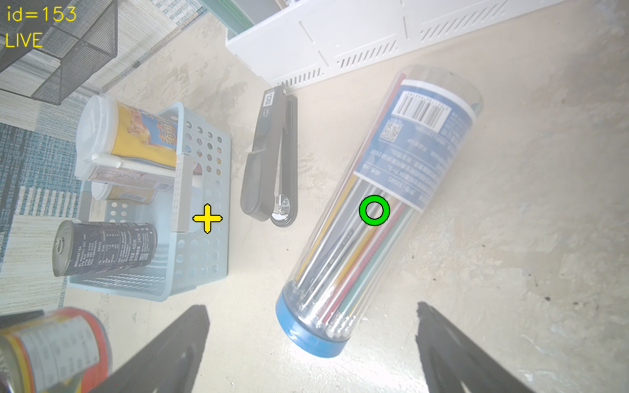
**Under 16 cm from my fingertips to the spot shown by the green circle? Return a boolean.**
True

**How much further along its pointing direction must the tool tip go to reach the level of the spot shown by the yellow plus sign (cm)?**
Roughly 17.2 cm

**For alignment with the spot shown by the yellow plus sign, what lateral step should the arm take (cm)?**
Left: 13.2 cm

